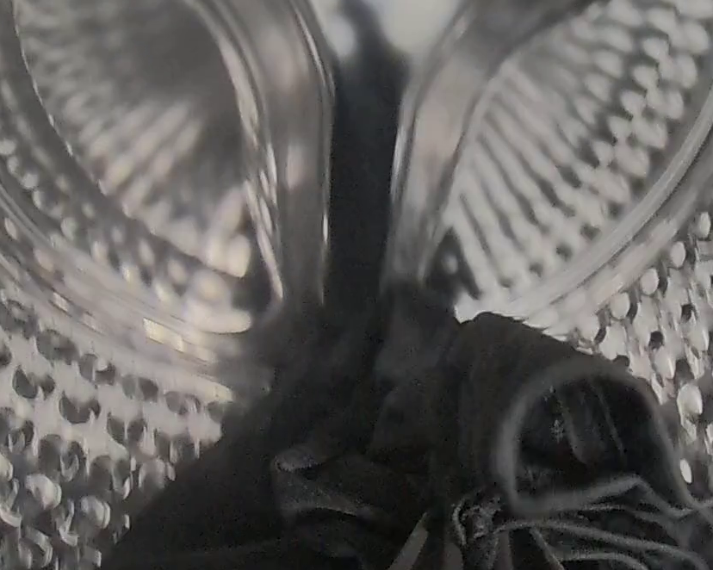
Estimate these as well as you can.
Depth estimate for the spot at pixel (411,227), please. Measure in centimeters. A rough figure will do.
23 centimeters

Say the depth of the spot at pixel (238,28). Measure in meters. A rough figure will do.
0.18 meters

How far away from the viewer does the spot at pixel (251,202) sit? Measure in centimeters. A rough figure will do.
23 centimeters

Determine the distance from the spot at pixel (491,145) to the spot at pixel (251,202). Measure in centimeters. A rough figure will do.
13 centimeters

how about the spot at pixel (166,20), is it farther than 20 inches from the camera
No

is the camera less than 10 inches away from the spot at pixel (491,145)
Yes

